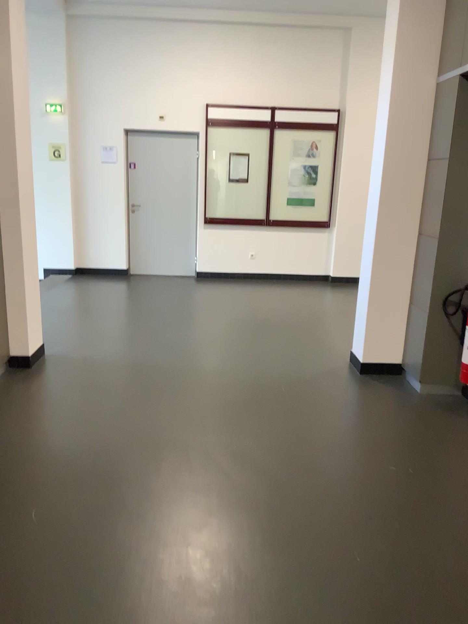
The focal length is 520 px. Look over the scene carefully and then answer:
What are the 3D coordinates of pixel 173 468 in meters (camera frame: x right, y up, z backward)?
(-0.31, -0.79, -2.61)

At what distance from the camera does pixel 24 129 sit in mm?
3570

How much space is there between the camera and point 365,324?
3967mm

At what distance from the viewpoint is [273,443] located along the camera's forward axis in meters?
2.89

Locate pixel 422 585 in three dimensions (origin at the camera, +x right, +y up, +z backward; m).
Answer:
(0.69, -1.01, -1.92)

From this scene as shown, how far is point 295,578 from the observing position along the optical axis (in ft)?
6.30

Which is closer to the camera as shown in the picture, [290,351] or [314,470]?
[314,470]

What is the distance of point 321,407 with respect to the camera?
3.39m

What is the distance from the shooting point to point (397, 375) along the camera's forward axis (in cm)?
396

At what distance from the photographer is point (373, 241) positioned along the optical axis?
3.80 meters

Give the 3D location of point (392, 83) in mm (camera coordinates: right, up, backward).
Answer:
(1057, 1527, -3490)

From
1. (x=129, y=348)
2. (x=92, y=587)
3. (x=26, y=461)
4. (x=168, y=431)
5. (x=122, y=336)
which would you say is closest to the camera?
(x=92, y=587)

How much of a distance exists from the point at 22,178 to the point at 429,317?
2.96m

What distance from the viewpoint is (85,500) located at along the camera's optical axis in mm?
2318

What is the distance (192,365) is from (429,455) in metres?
1.87

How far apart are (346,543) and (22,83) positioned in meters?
3.42

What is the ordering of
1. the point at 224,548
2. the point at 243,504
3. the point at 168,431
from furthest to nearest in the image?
the point at 168,431 → the point at 243,504 → the point at 224,548

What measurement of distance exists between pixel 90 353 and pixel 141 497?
2070 millimetres

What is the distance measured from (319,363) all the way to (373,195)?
4.49ft

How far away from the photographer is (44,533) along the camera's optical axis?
6.87 feet

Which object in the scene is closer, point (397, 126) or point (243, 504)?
point (243, 504)

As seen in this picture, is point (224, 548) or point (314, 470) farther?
point (314, 470)

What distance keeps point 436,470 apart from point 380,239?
1730 millimetres
